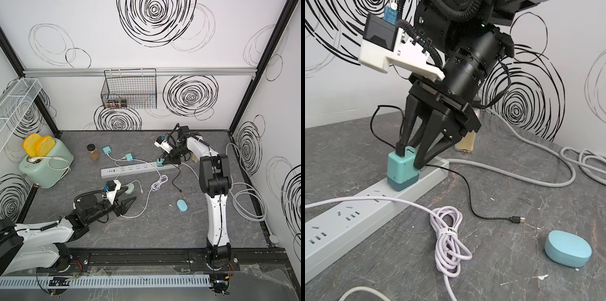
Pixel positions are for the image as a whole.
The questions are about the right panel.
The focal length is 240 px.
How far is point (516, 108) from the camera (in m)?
0.759
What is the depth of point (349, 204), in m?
0.299
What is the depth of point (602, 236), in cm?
38.9
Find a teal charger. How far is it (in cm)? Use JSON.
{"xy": [402, 175], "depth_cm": 31.6}
